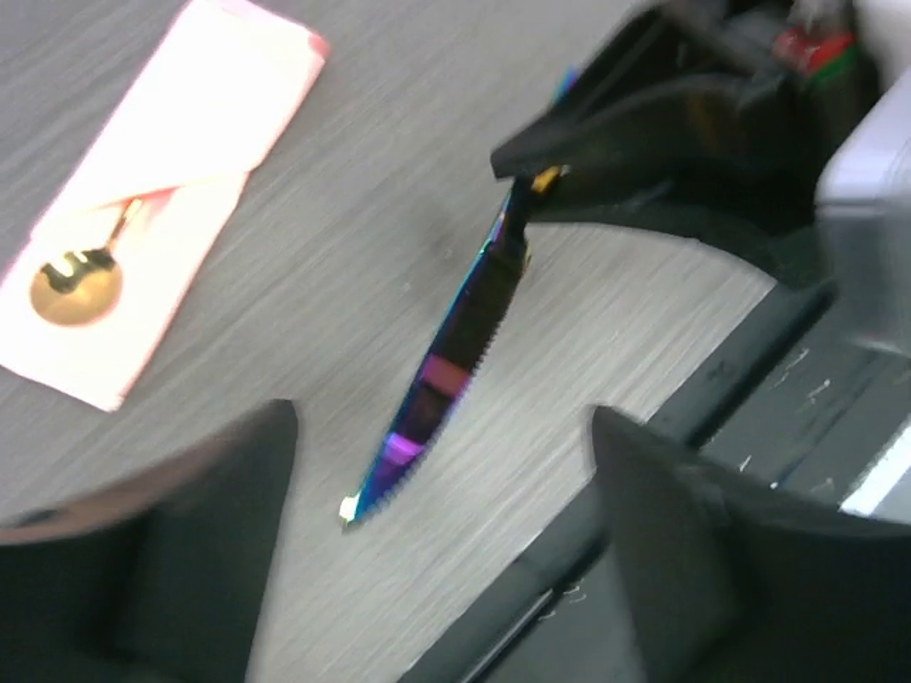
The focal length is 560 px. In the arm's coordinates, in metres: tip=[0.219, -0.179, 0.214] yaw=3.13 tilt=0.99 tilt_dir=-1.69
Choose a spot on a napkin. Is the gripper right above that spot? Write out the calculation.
Napkin: at (232, 70)
Where the gripper would land: (431, 411)
Offset right in the picture ≈ -0.095 m
Offset up in the picture ≈ 0.191 m
Picture right, in the arm's axes = (cos(yaw), sin(yaw)) = (cos(3.13), sin(3.13)) = (-1.000, 0.012)
Picture up, in the arm's axes = (-sin(yaw), cos(yaw)) = (-0.012, -1.000)
Move = offset right × picture right + offset up × picture up = -0.095 × (-1.000, 0.012) + 0.191 × (-0.012, -1.000) = (0.093, -0.192) m
Goal = tip + move = (0.219, -0.179) + (0.093, -0.192) = (0.312, -0.371) m
Length of the move = √(0.093² + (-0.192)²) = 0.213 m
Lined up (within 0.02 m)? 0.213 ≥ 0.02, so no
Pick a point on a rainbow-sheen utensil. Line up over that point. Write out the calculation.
Rainbow-sheen utensil: at (453, 356)
Where the gripper would land: (431, 411)
Offset right in the picture ≈ 0.008 m
Offset up in the picture ≈ 0.017 m
Picture right, in the arm's axes = (cos(yaw), sin(yaw)) = (cos(3.13), sin(3.13)) = (-1.000, 0.012)
Picture up, in the arm's axes = (-sin(yaw), cos(yaw)) = (-0.012, -1.000)
Move = offset right × picture right + offset up × picture up = 0.008 × (-1.000, 0.012) + 0.017 × (-0.012, -1.000) = (-0.008, -0.017) m
Goal = tip + move = (0.219, -0.179) + (-0.008, -0.017) = (0.211, -0.196) m
Length of the move = √((-0.008)² + (-0.017)²) = 0.019 m
Lined up before the move (within 0.02 m)? 0.019 < 0.02, so yes
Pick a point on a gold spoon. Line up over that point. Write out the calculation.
Gold spoon: at (77, 285)
Where the gripper would land: (431, 411)
Offset right in the picture ≈ -0.170 m
Offset up in the picture ≈ 0.064 m
Picture right, in the arm's axes = (cos(yaw), sin(yaw)) = (cos(3.13), sin(3.13)) = (-1.000, 0.012)
Picture up, in the arm's axes = (-sin(yaw), cos(yaw)) = (-0.012, -1.000)
Move = offset right × picture right + offset up × picture up = -0.170 × (-1.000, 0.012) + 0.064 × (-0.012, -1.000) = (0.169, -0.066) m
Goal = tip + move = (0.219, -0.179) + (0.169, -0.066) = (0.388, -0.245) m
Length of the move = √(0.169² + (-0.066)²) = 0.181 m
Lined up before the move (within 0.02 m)? 0.181 ≥ 0.02, so no
